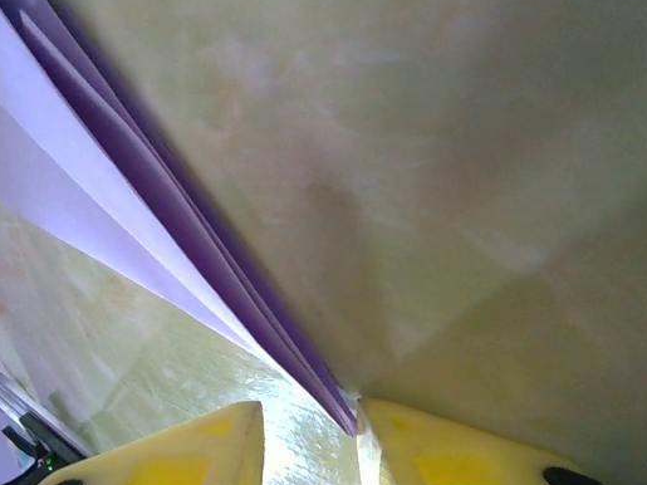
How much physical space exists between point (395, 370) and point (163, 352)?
88 millimetres

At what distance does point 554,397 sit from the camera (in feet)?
0.214

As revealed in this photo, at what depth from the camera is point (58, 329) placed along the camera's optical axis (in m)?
0.213

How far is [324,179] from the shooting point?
70mm

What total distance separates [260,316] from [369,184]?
41mm

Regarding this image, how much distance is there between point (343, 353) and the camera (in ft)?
0.292

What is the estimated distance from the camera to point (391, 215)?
6.6 cm

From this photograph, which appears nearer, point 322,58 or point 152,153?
point 322,58

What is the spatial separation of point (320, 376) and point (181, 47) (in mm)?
63

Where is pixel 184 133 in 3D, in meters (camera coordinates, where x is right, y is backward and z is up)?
(-0.025, -0.085, 0.019)

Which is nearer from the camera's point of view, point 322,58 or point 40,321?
point 322,58

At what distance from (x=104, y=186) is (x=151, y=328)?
5.2cm

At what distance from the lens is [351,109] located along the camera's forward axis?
6.1 centimetres

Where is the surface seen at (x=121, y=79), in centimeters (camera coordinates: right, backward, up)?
(-3.8, -8.8, 3.0)

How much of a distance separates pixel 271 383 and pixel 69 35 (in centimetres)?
8.3

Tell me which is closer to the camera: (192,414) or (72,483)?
(72,483)

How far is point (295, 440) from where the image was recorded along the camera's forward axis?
0.394 ft

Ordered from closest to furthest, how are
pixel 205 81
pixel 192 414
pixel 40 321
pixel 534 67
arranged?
1. pixel 534 67
2. pixel 205 81
3. pixel 192 414
4. pixel 40 321

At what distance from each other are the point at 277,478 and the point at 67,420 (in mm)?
258

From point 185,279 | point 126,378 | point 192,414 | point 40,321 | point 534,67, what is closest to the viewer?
point 534,67

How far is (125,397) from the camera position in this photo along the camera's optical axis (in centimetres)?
20.0

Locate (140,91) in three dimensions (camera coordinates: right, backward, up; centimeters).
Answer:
(-3.3, -8.6, 2.7)

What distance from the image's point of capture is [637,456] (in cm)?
6.2
